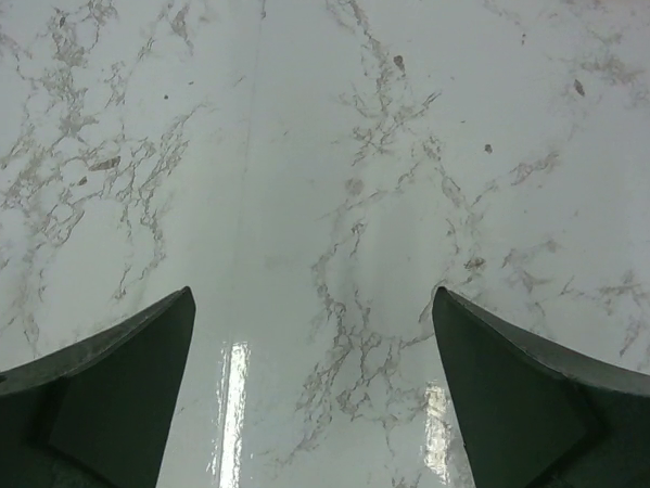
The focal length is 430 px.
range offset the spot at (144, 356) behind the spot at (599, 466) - 4.2 cm.
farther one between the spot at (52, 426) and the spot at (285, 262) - The spot at (285, 262).
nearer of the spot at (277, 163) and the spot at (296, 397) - The spot at (296, 397).
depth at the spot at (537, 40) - 31.4 cm.
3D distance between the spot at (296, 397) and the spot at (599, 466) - 21.8 cm.
